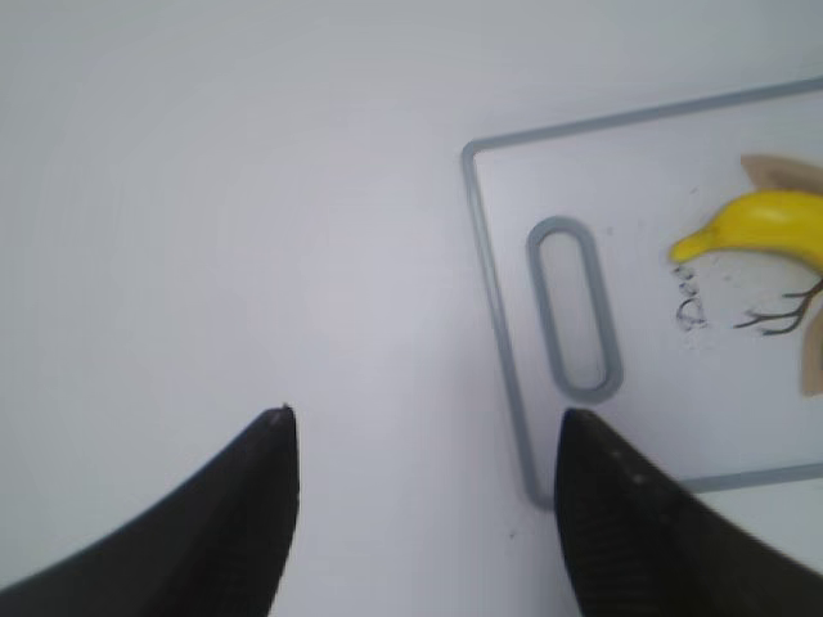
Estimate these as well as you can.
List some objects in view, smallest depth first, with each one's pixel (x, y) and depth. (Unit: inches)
yellow banana: [787, 223]; 13.0 in
white cutting board: [718, 397]; 13.9 in

